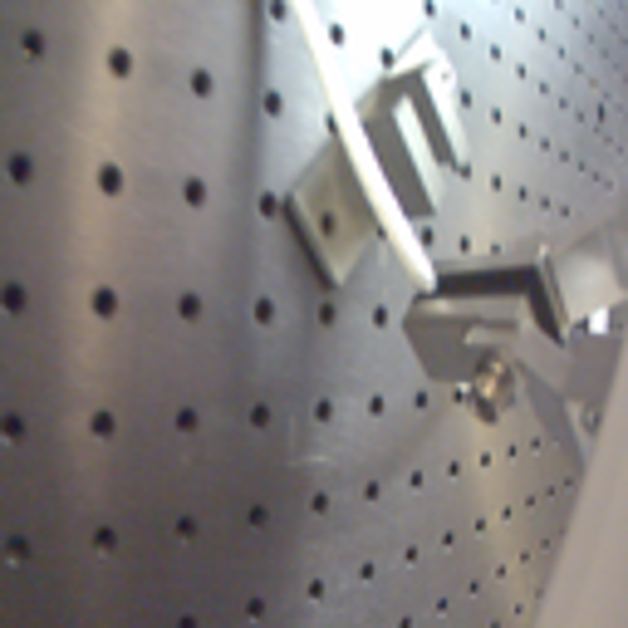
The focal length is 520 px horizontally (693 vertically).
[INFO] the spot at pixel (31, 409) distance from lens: 117 mm
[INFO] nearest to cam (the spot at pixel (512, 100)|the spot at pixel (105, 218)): the spot at pixel (105, 218)
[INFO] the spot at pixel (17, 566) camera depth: 114 mm
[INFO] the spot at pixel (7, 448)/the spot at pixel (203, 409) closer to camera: the spot at pixel (7, 448)
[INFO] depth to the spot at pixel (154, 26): 132 mm
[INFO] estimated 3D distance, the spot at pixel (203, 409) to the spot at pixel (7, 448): 57 mm
